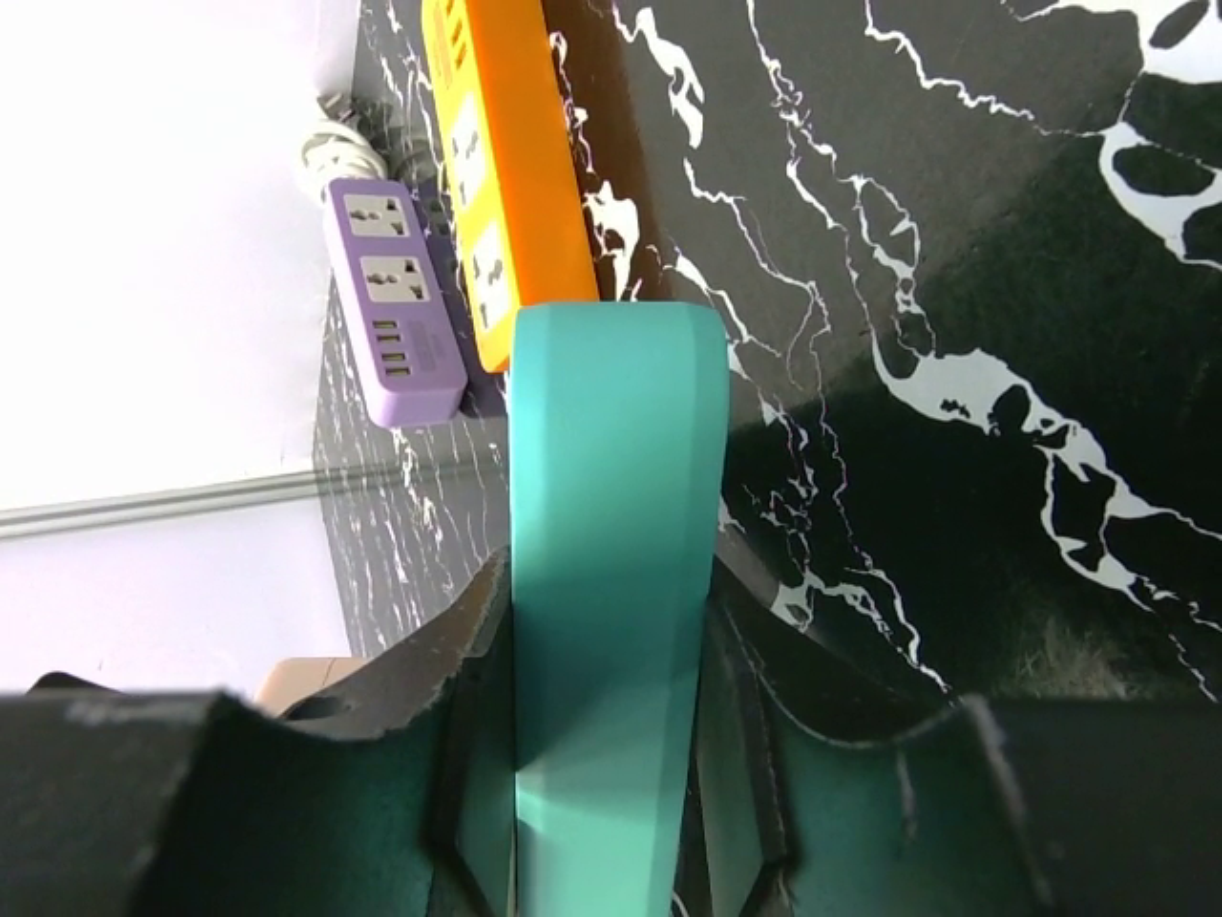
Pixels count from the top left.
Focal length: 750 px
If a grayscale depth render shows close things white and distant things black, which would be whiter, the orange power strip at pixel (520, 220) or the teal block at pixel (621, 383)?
the teal block
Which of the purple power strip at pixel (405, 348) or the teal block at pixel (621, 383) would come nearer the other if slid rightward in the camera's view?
the purple power strip
